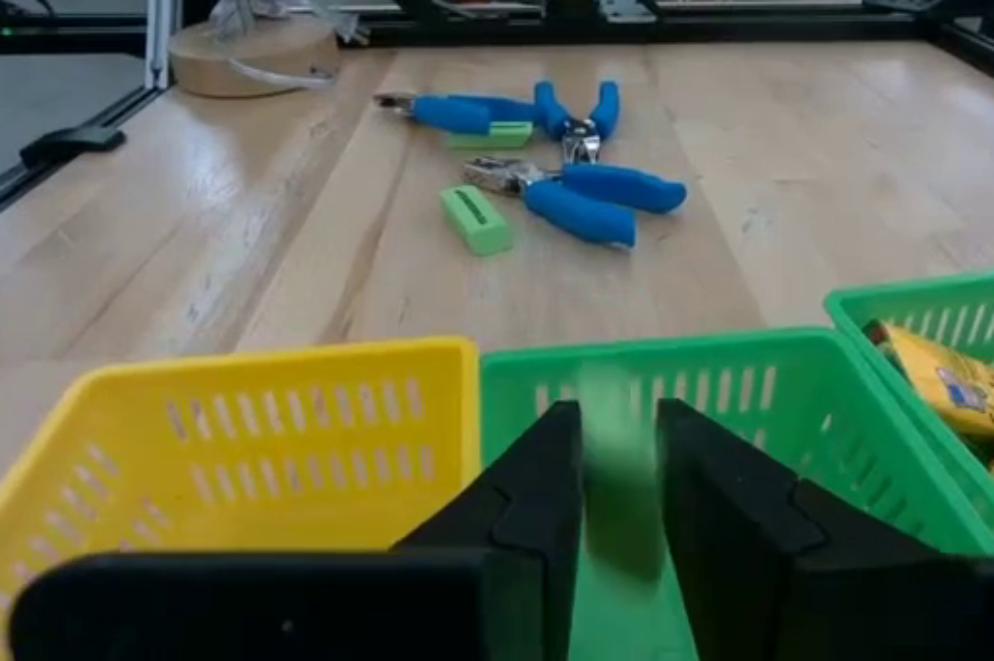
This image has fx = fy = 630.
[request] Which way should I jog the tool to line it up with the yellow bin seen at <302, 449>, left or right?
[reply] Left.
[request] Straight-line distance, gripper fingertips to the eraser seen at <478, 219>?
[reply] Approximately 24.0 cm.
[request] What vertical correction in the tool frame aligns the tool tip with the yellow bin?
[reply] Down 5.0 cm.
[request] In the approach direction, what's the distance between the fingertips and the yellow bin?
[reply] Approximately 6.9 cm.
